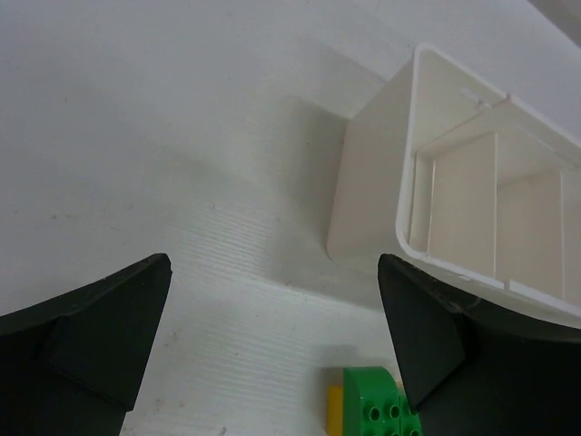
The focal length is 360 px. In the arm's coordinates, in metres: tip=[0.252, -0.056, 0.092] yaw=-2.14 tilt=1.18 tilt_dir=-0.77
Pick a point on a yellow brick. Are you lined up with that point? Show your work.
Yellow brick: pixel (333, 391)
Spot straight below the gripper: (222, 279)
Gap right in the image ≈ 0.080 m
Gap up in the image ≈ -0.075 m
Image right, in the arm's axes = (cos(yaw), sin(yaw)) = (cos(-2.14), sin(-2.14)) = (-0.539, -0.842)
Image up, in the arm's axes = (-sin(yaw), cos(yaw)) = (0.842, -0.539)
Move = gap right · image right + gap up · image up = 0.080 · (-0.539, -0.842) + (-0.075) · (0.842, -0.539) = (-0.106, -0.027) m
Target = tip + move = (0.252, -0.056) + (-0.106, -0.027) = (0.146, -0.083) m
Distance to move = √((-0.106)² + (-0.027)²) = 0.109 m
Lined up (within 0.02 m)? 0.109 ≥ 0.02, so no
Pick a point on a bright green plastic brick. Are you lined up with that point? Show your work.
Bright green plastic brick: pixel (372, 412)
Spot straight below the gripper: (222, 279)
Gap right in the image ≈ 0.088 m
Gap up in the image ≈ -0.082 m
Image right, in the arm's axes = (cos(yaw), sin(yaw)) = (cos(-2.14), sin(-2.14)) = (-0.539, -0.842)
Image up, in the arm's axes = (-sin(yaw), cos(yaw)) = (0.842, -0.539)
Move = gap right · image right + gap up · image up = 0.088 · (-0.539, -0.842) + (-0.082) · (0.842, -0.539) = (-0.116, -0.030) m
Target = tip + move = (0.252, -0.056) + (-0.116, -0.030) = (0.136, -0.086) m
Distance to move = √((-0.116)² + (-0.030)²) = 0.120 m
Lined up (within 0.02 m)? 0.120 ≥ 0.02, so no
